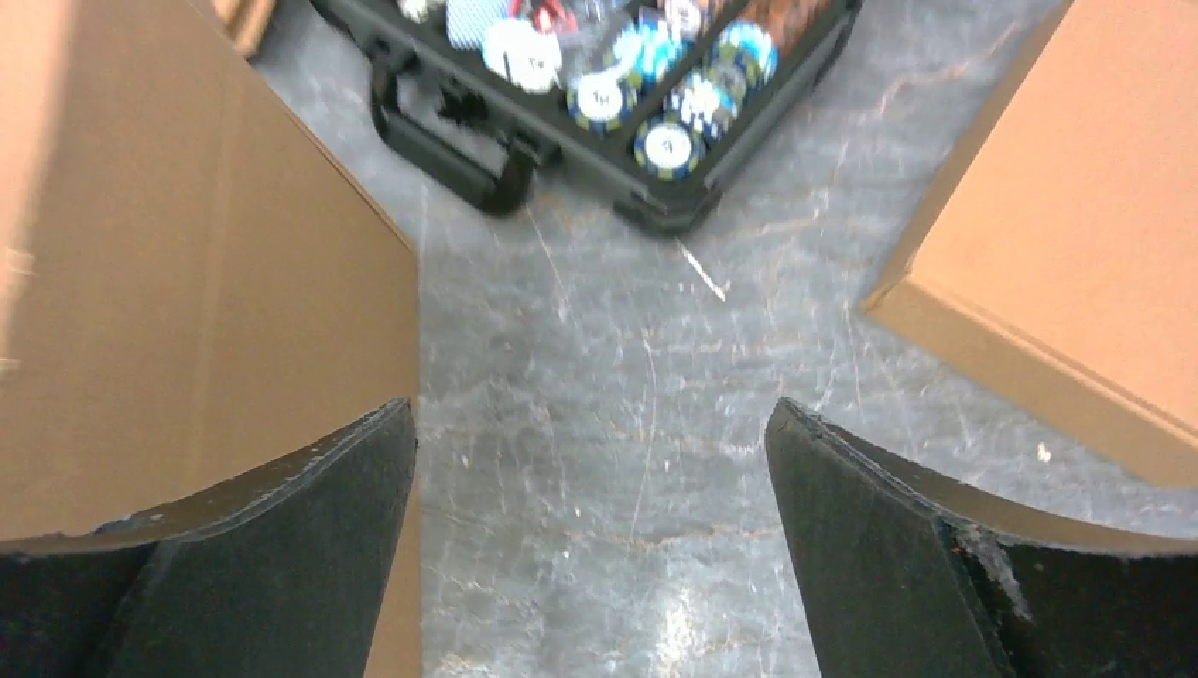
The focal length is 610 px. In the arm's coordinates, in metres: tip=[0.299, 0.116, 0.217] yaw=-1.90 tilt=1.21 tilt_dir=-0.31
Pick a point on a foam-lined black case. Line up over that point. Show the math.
Foam-lined black case: at (406, 45)
Where the gripper would land: (613, 486)
Offset right in the image ≈ -0.129 m
Offset up in the image ≈ 0.269 m
Image right, in the arm's axes = (cos(yaw), sin(yaw)) = (cos(-1.90), sin(-1.90)) = (-0.323, -0.946)
Image up, in the arm's axes = (-sin(yaw), cos(yaw)) = (0.946, -0.323)
Move = offset right · image right + offset up · image up = -0.129 · (-0.323, -0.946) + 0.269 · (0.946, -0.323) = (0.296, 0.035) m
New position = tip + move = (0.299, 0.116) + (0.296, 0.035) = (0.595, 0.151) m
Length of the move = √(0.296² + 0.035²) = 0.298 m
Lined up before the move (within 0.02 m)? 0.298 ≥ 0.02, so no
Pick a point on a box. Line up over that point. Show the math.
Box: at (209, 267)
Where the gripper would land: (613, 486)
Offset right in the image ≈ -0.127 m
Offset up in the image ≈ 0.054 m
Image right, in the arm's axes = (cos(yaw), sin(yaw)) = (cos(-1.90), sin(-1.90)) = (-0.323, -0.946)
Image up, in the arm's axes = (-sin(yaw), cos(yaw)) = (0.946, -0.323)
Move = offset right · image right + offset up · image up = -0.127 · (-0.323, -0.946) + 0.054 · (0.946, -0.323) = (0.092, 0.103) m
New position = tip + move = (0.299, 0.116) + (0.092, 0.103) = (0.391, 0.219) m
Length of the move = √(0.092² + 0.103²) = 0.138 m
Lined up before the move (within 0.02 m)? 0.138 ≥ 0.02, so no
